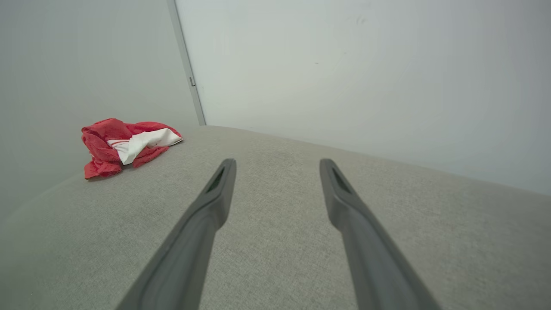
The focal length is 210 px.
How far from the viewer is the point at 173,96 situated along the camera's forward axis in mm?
824

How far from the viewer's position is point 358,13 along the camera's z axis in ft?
1.534

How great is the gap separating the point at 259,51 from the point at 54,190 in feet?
1.995

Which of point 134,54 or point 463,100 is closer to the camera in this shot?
point 463,100

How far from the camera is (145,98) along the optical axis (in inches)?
29.19

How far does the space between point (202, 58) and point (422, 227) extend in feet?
2.798

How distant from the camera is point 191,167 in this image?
1.329ft

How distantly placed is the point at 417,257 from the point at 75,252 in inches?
16.05

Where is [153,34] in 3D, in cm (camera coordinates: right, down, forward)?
(-42.0, -41.3, 71.8)

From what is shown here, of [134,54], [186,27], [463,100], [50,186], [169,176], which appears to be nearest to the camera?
[169,176]

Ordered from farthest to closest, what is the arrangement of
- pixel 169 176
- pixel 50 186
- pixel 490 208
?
1. pixel 50 186
2. pixel 169 176
3. pixel 490 208

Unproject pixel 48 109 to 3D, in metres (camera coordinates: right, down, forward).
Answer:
(-0.614, -0.118, 0.541)

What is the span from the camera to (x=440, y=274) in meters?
0.191

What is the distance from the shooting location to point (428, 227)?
0.240 metres

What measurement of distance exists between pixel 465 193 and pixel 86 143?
654 mm

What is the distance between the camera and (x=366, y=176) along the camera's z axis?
344mm

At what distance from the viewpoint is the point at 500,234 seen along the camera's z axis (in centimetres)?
22.4

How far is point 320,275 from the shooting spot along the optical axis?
0.663 feet

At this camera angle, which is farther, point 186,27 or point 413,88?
point 186,27

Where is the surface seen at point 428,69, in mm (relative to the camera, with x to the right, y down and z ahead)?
(325, -176, 433)

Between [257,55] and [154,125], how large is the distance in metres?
0.372

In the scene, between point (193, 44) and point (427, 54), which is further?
point (193, 44)

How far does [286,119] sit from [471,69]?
18.22 inches
